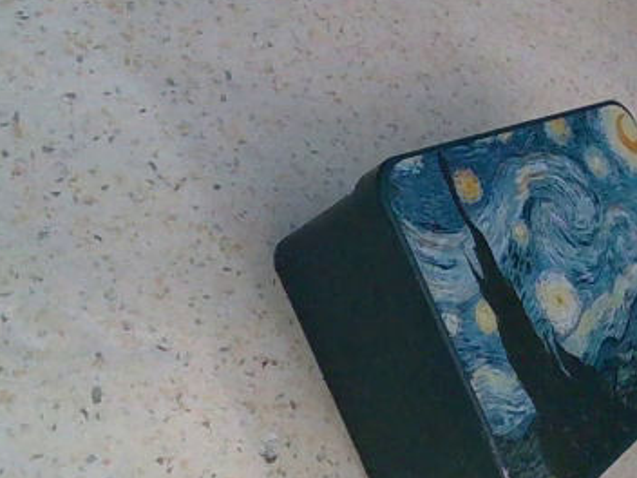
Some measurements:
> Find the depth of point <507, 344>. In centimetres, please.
Approx. 23.0 cm.
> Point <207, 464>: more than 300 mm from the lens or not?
No.
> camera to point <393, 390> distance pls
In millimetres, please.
Approx. 244 mm.
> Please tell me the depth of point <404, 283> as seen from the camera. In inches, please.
Approx. 8.9 in.
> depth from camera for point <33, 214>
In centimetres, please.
Approx. 24.0 cm.
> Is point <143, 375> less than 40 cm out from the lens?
Yes.
